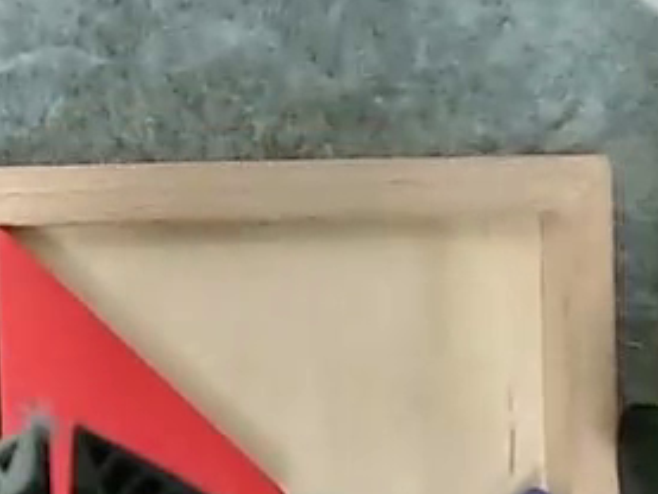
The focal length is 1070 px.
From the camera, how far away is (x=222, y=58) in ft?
0.64

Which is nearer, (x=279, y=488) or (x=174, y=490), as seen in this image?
(x=174, y=490)

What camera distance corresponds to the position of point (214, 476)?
187 mm

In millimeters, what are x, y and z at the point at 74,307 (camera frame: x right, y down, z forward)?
(-44, 10, 181)

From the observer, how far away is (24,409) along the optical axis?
17.7 centimetres

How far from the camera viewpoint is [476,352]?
0.668 feet

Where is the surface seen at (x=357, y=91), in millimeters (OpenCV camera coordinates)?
(5, -28, 202)

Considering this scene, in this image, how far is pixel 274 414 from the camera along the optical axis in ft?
0.63

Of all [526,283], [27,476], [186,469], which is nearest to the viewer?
[27,476]

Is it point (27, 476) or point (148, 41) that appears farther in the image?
point (148, 41)

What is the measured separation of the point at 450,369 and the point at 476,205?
0.03m

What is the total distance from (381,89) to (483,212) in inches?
1.15

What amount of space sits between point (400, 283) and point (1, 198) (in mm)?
73

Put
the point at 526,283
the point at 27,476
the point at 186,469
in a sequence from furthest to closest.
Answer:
the point at 526,283, the point at 186,469, the point at 27,476

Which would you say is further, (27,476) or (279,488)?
(279,488)

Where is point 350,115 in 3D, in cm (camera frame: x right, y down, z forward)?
(0.4, -2.4, 20.1)

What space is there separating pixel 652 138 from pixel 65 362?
0.385 ft

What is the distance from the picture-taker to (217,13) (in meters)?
0.20

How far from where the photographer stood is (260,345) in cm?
19.3

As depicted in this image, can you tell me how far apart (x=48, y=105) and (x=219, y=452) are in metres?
0.07

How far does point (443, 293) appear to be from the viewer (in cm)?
20.2

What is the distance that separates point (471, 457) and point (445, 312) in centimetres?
2.7

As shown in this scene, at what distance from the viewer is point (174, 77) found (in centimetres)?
19.3
